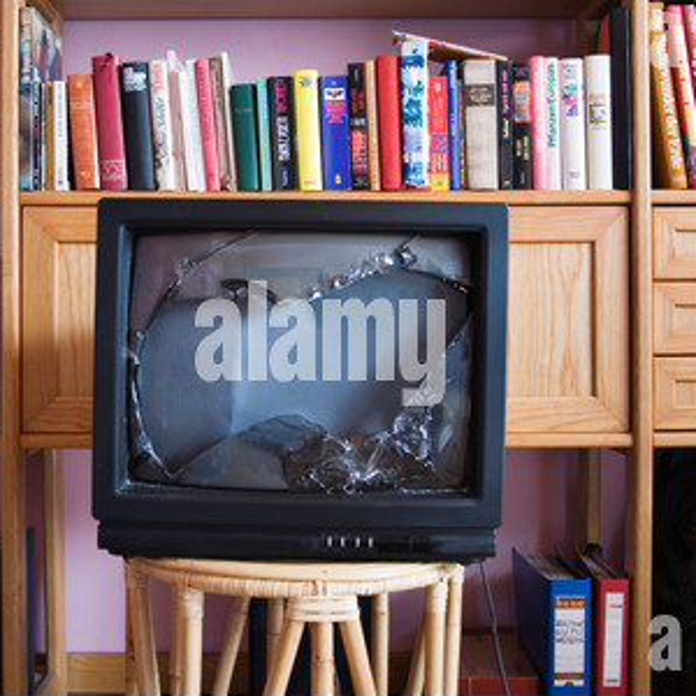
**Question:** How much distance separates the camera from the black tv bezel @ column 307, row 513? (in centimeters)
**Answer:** 127.0 centimeters.

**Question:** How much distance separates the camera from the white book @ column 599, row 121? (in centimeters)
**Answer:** 158.7 centimeters.

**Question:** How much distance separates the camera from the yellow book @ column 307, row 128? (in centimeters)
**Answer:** 159.9 centimeters.

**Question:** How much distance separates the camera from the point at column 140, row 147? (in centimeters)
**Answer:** 159.5 centimeters.

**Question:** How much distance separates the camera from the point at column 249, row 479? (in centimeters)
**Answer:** 131.1 centimeters.

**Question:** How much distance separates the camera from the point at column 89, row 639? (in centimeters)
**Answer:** 191.2 centimeters.

